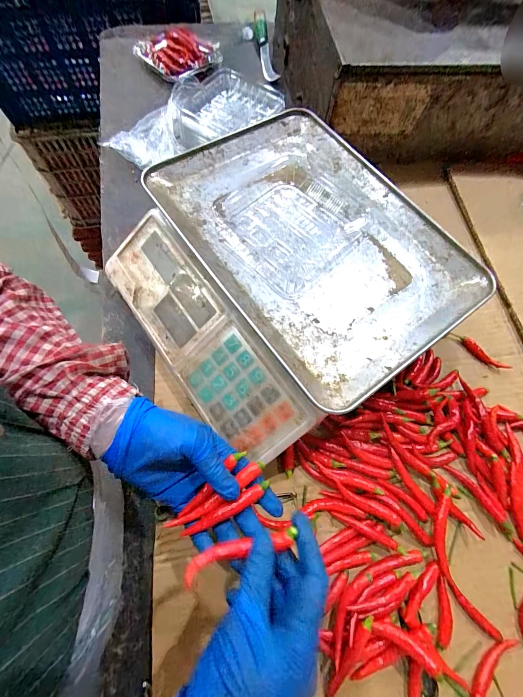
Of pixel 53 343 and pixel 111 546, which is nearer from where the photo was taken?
pixel 53 343

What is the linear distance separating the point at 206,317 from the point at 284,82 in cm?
54.1

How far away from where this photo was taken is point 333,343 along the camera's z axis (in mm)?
282

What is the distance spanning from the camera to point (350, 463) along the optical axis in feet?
1.084

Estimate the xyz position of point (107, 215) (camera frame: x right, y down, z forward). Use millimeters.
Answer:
(-237, -205, 462)

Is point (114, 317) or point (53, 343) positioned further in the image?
point (114, 317)

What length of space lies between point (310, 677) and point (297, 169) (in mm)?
446

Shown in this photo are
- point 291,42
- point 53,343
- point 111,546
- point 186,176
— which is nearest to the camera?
point 53,343

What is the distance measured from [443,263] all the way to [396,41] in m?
0.315

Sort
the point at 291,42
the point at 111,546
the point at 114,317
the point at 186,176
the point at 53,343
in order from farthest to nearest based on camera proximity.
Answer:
the point at 291,42 > the point at 114,317 > the point at 186,176 > the point at 111,546 > the point at 53,343

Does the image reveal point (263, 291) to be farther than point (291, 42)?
No

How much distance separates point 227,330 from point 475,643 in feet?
1.249

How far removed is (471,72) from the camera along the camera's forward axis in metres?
0.378

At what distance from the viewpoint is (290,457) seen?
32.4 cm

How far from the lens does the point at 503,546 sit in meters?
0.313

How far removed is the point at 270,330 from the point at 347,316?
8.1 centimetres

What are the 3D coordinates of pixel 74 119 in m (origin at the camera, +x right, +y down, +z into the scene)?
(-0.530, -0.649, 0.852)

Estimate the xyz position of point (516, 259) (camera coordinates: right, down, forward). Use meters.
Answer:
(0.370, -0.129, 0.435)

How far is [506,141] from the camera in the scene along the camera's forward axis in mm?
479

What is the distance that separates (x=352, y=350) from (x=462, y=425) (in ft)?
0.580

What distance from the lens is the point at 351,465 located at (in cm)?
33.0

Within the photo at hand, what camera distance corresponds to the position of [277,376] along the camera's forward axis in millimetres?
291

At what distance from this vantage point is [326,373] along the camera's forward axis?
269 mm
